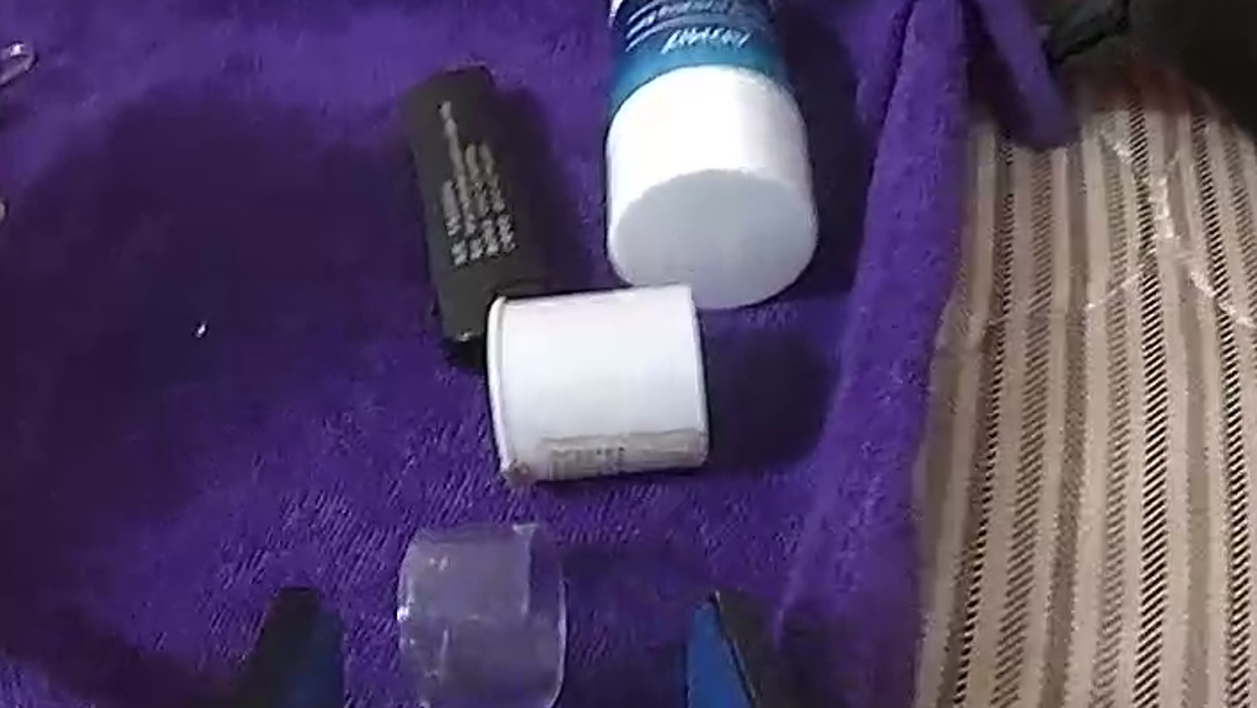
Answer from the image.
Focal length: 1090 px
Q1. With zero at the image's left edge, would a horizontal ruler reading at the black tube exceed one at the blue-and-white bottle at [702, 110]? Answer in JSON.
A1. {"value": "no"}

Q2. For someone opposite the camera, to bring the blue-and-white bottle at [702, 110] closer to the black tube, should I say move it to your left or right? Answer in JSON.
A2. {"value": "right"}

